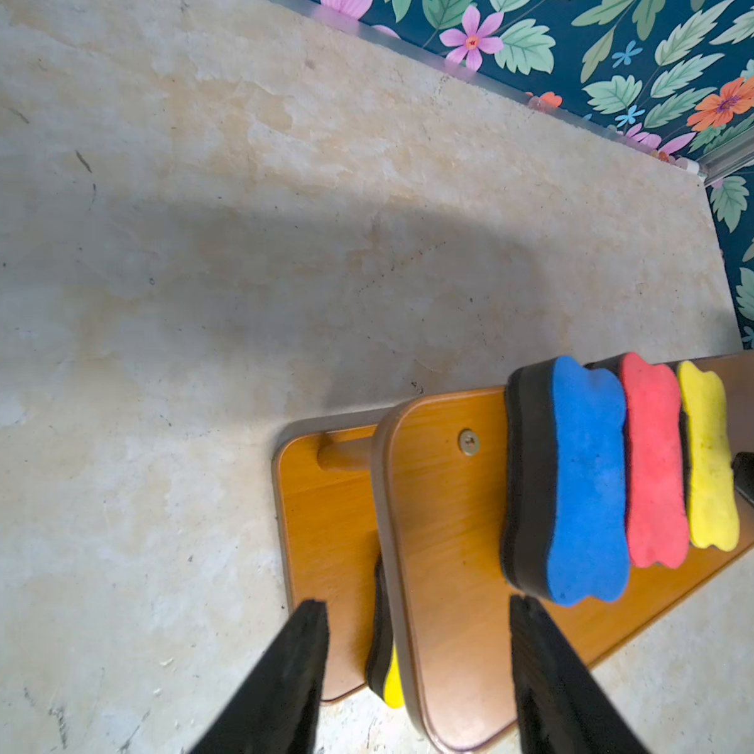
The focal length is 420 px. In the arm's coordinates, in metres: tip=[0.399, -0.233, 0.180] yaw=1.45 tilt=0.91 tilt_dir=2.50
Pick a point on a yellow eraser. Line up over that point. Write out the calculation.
Yellow eraser: pixel (703, 394)
Where the gripper would land: (264, 556)
Error right in the picture ≈ 0.137 m
Error up in the picture ≈ 0.066 m
Picture right, in the arm's axes = (cos(yaw), sin(yaw)) = (cos(1.45), sin(1.45)) = (0.121, 0.993)
Picture up, in the arm's axes = (-sin(yaw), cos(yaw)) = (-0.993, 0.121)
Move = error right · picture right + error up · picture up = 0.137 · (0.121, 0.993) + 0.066 · (-0.993, 0.121) = (-0.049, 0.144) m
Target = tip + move = (0.399, -0.233) + (-0.049, 0.144) = (0.350, -0.089) m
Distance to move = √((-0.049)² + 0.144²) = 0.152 m
Lined up before the move (within 0.02 m)? 0.152 ≥ 0.02, so no
